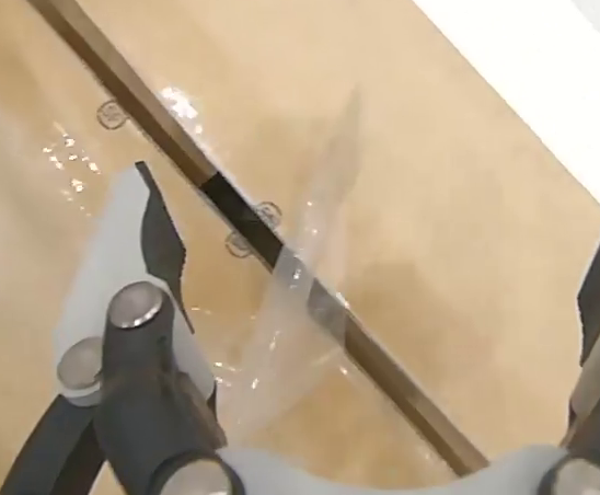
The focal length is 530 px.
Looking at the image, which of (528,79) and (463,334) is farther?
(528,79)

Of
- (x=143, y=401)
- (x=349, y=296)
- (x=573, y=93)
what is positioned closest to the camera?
(x=143, y=401)

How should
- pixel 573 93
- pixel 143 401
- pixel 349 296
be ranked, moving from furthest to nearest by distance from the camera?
pixel 573 93
pixel 349 296
pixel 143 401

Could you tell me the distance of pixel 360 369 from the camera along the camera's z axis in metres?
0.207

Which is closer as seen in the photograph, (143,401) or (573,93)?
(143,401)

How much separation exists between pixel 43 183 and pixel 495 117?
7.18 inches

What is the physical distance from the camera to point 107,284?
4.04 inches

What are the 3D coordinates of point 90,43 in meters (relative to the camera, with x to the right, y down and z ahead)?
(-0.083, -0.077, 0.218)

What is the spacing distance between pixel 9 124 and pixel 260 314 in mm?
114

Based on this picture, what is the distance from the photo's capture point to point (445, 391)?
0.205 m

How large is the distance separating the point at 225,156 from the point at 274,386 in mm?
83

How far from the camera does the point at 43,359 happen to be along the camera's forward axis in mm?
219

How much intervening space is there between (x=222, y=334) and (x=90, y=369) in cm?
11.1

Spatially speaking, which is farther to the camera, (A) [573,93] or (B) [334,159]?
(A) [573,93]

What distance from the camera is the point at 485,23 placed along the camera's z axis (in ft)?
1.321

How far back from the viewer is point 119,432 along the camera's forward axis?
0.082m

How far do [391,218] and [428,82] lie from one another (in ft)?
0.219

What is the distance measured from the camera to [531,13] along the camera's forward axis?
40.4 centimetres

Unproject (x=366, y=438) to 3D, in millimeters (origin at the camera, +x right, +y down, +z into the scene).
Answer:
(24, 68, 205)

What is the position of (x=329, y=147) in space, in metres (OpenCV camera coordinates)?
(0.010, -0.035, 0.219)

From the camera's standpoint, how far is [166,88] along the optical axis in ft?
0.691

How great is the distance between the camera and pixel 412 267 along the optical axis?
214 mm

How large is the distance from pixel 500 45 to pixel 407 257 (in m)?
0.274
